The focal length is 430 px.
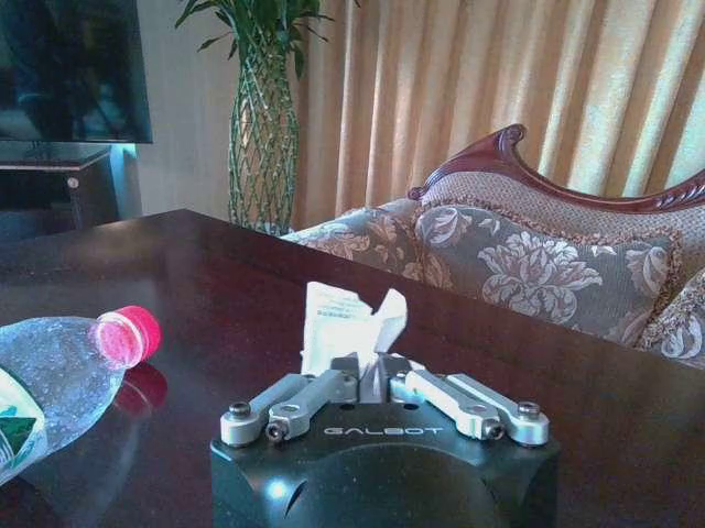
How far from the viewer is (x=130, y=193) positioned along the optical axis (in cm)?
228.3

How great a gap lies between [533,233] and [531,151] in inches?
31.90

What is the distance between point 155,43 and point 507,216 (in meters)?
1.98

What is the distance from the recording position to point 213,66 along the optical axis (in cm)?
247.2

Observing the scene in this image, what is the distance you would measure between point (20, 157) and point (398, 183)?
176.3 cm

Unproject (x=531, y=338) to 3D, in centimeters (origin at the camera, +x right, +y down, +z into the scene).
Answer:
(13.2, 5.2, 30.9)

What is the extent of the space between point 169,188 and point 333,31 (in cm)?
124.5

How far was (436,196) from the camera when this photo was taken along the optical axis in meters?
1.51

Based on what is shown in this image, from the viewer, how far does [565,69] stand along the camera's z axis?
170.9 centimetres

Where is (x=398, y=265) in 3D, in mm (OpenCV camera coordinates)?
(151, -2, 1298)

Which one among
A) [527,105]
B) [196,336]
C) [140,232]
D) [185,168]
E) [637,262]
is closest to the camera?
[196,336]

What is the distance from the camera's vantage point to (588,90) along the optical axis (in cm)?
169.5

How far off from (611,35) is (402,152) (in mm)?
994

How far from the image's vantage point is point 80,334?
0.20m

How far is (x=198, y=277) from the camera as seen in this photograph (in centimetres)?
38.6

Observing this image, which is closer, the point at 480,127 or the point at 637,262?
the point at 637,262

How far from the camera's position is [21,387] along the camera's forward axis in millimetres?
165

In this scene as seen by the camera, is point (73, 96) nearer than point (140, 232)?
No

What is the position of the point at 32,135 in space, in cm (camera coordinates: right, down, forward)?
(-137.5, -57.0, 186.0)

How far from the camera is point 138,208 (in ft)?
7.62

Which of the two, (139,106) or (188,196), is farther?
(188,196)

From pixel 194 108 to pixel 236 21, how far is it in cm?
88.5

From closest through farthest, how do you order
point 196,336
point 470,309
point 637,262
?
1. point 196,336
2. point 470,309
3. point 637,262
